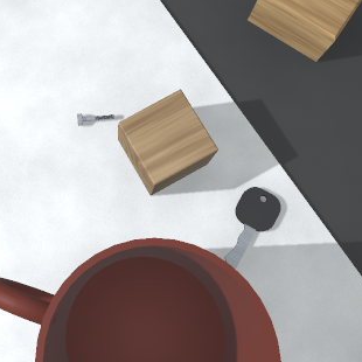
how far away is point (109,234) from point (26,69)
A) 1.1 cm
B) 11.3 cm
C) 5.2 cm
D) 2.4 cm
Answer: B
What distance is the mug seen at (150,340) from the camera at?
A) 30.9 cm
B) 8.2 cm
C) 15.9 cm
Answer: A
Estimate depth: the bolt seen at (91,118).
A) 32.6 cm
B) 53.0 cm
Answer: A
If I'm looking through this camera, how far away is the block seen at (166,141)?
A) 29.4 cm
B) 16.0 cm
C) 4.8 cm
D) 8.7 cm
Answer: A
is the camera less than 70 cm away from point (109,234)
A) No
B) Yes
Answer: B
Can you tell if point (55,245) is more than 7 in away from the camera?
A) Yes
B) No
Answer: A
